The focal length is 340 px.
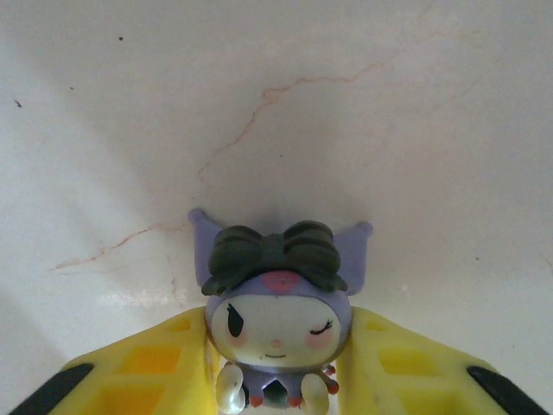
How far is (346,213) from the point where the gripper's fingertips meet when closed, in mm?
37

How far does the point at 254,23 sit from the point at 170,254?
67mm

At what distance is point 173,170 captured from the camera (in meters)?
0.094

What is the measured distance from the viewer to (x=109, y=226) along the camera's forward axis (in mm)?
99

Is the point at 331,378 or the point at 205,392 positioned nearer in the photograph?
the point at 205,392

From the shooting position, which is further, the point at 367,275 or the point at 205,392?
the point at 367,275

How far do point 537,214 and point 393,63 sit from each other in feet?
0.196

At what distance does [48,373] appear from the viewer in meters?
0.114

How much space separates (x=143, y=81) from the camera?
0.088m

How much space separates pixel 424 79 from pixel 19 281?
0.132 meters

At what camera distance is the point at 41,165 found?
0.095 m

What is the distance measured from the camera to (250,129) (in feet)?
0.299

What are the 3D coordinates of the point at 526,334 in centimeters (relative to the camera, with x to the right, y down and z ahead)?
(8.0, 4.0, 10.6)

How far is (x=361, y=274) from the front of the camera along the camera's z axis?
0.308ft

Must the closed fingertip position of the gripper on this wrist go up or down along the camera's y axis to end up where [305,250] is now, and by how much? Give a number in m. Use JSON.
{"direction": "up", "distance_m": 0.024}

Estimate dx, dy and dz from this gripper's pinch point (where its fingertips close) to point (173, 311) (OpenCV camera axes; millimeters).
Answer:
(-33, -1, 13)

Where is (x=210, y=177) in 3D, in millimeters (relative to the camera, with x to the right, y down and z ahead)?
(-18, -8, 95)

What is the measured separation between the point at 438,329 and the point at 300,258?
6.1 centimetres

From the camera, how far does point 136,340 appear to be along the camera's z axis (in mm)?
73

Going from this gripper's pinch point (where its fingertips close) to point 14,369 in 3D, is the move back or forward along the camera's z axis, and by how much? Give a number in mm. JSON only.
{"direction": "forward", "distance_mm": 20}

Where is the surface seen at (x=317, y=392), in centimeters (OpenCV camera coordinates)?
(0.9, 4.1, 7.4)

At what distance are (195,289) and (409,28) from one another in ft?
0.304

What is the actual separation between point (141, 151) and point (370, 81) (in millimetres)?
64

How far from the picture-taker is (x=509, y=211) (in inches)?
3.76
